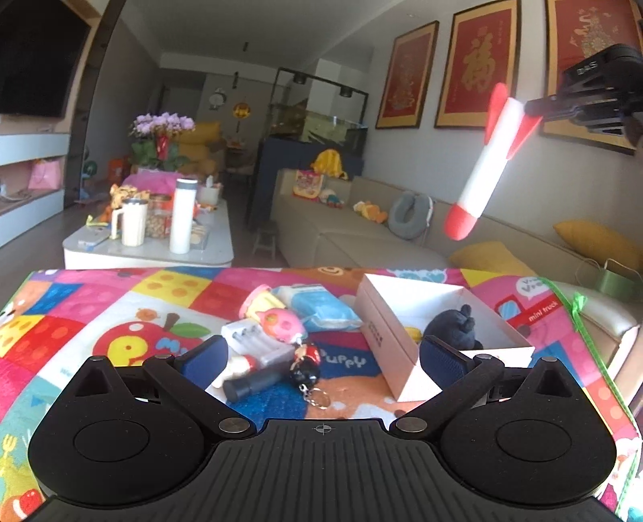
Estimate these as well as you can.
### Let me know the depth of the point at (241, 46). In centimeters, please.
The point at (241, 46) sits about 386cm away.

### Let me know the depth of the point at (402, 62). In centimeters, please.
The point at (402, 62) sits about 225cm away.

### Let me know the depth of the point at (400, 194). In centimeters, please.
The point at (400, 194) sits about 188cm away.

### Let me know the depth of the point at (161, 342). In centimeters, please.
The point at (161, 342) sits about 28cm away.

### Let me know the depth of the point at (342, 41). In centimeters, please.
The point at (342, 41) sits about 280cm away.

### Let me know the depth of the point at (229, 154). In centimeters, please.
The point at (229, 154) sits about 410cm away.

